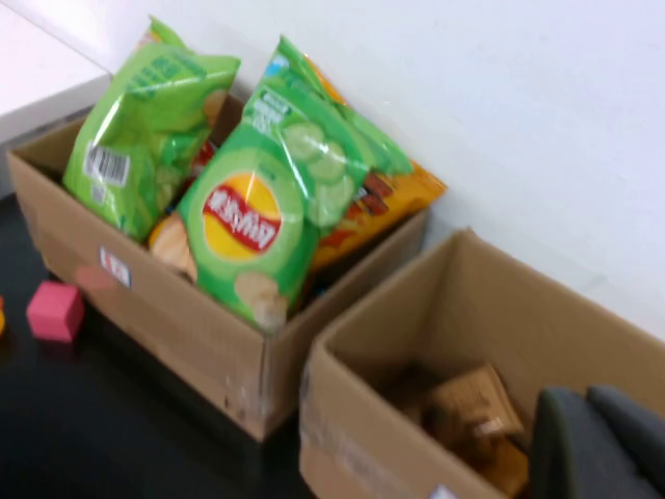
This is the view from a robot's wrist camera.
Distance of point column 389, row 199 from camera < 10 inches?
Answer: No
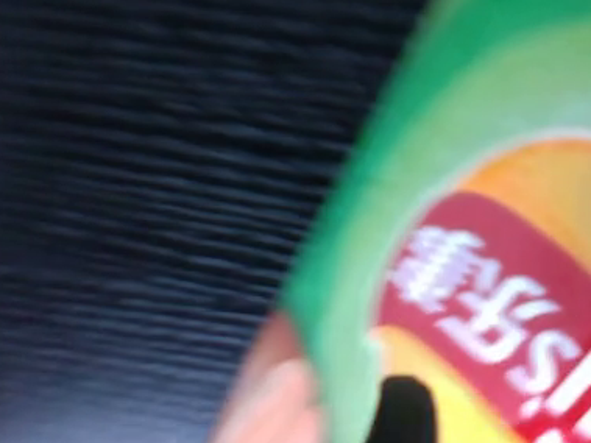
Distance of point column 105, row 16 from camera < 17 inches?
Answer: Yes
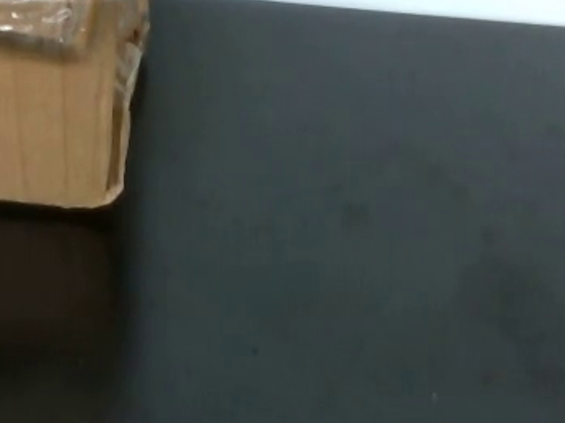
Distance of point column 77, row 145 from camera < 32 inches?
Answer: Yes
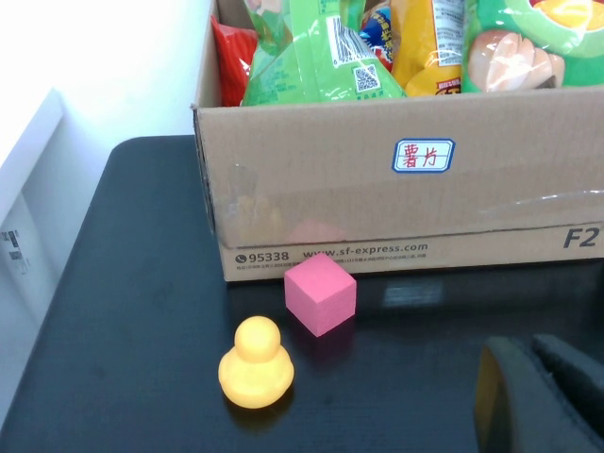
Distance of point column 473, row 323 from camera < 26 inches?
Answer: Yes
